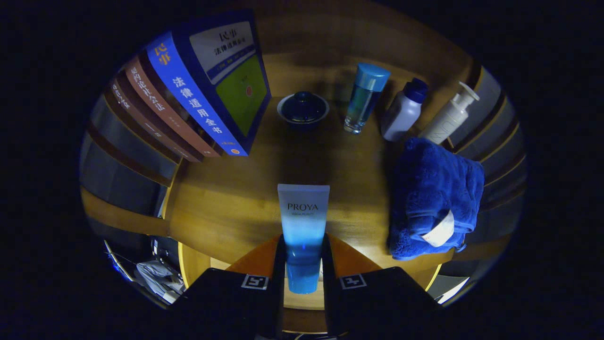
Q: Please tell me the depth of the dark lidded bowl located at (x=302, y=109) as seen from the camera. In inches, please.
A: 9.4 in
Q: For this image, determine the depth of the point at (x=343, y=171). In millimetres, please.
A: 249 mm
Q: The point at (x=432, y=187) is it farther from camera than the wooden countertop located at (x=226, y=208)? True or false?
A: False
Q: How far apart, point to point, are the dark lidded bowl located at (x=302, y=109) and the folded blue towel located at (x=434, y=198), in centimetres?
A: 24.9 cm
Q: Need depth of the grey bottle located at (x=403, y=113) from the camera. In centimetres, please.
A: 18.2 cm
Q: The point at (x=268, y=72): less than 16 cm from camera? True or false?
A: False
